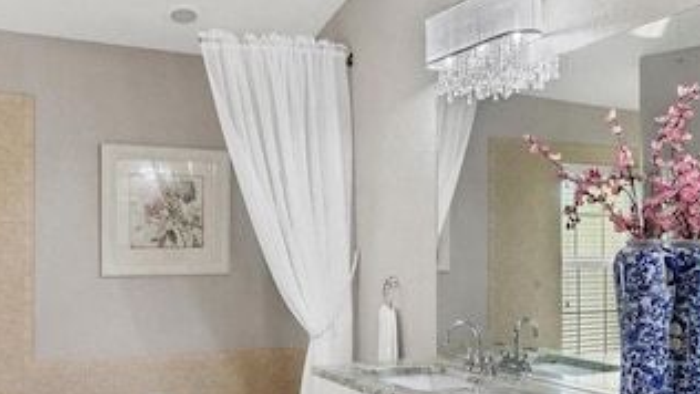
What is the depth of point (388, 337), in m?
3.502
